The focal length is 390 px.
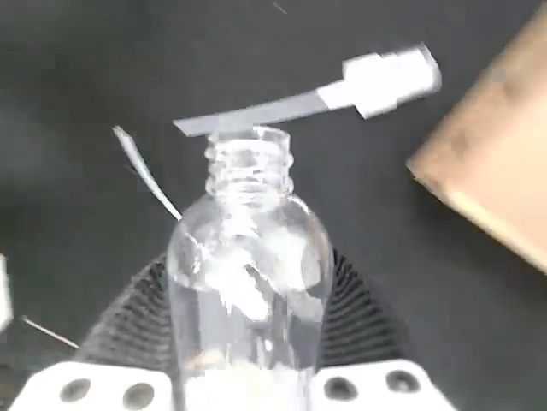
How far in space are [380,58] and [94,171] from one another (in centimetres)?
17.4

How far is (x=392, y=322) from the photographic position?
9.1 cm

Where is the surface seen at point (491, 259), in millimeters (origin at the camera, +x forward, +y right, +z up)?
(240, 137, -37)

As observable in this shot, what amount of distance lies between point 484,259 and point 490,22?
13.5 cm

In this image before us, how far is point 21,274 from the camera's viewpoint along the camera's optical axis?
257mm

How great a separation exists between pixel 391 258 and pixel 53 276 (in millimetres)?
219

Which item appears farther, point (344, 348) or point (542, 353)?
point (542, 353)

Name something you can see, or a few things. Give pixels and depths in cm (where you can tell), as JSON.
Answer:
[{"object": "clear bottle", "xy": [248, 256]}, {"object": "cardboard box", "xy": [487, 171], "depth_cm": 22.0}]

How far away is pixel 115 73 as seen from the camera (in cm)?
21.3

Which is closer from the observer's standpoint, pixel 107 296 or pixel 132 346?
pixel 132 346

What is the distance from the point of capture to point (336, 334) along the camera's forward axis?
0.091 meters

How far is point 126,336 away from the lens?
89 millimetres

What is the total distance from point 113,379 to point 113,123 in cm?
17.6

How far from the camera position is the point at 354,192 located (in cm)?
22.9

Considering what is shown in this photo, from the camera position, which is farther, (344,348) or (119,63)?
(119,63)

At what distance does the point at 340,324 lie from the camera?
9.4cm

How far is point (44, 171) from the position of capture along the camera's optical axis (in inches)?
9.17

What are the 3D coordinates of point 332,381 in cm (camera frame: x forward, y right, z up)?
(7.7, 1.3, -3.6)
